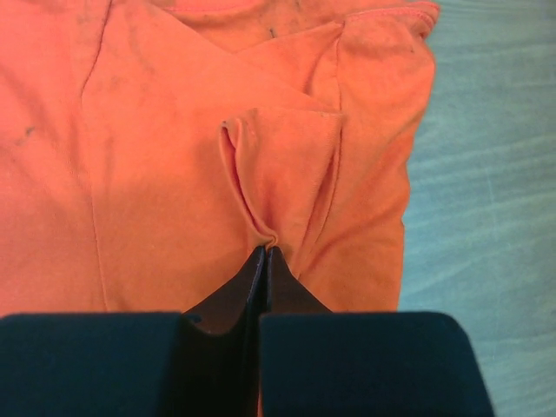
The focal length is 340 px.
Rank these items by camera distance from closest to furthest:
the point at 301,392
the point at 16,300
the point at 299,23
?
the point at 301,392, the point at 16,300, the point at 299,23

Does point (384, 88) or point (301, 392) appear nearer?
point (301, 392)

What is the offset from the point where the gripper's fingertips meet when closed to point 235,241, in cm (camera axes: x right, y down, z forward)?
(-1.4, -0.5, 0.8)

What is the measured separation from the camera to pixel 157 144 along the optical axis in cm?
15.6

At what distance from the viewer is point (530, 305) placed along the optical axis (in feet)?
0.57

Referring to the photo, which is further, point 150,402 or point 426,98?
point 426,98

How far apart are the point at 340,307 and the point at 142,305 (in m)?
0.09

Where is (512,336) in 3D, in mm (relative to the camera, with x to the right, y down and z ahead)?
(119, 64, 172)

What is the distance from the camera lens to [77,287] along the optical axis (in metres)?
0.15

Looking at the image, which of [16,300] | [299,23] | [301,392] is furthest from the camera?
[299,23]

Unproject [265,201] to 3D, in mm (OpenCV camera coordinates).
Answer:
(-7, -4, 155)

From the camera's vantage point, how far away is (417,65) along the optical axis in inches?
6.38

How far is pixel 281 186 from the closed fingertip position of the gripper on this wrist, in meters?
0.03

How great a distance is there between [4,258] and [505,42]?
0.874ft

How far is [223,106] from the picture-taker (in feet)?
0.52

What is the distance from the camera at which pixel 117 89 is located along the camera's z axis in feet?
0.51

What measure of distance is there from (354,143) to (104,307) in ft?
0.44

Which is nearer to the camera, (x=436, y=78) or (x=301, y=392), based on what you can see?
(x=301, y=392)

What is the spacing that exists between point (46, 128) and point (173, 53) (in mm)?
66

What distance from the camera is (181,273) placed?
0.506 feet

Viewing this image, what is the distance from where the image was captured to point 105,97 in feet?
0.51

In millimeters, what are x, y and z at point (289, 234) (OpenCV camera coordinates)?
(4, 11, 151)

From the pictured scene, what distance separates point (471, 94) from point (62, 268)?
0.21 metres

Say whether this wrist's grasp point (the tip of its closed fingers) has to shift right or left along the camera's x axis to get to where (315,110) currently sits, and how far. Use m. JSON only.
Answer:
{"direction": "right", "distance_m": 0.023}

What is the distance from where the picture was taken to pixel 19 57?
0.501 ft

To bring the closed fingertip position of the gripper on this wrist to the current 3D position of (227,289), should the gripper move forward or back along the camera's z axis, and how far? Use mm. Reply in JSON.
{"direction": "back", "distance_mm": 52}

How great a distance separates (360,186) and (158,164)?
9.4 cm
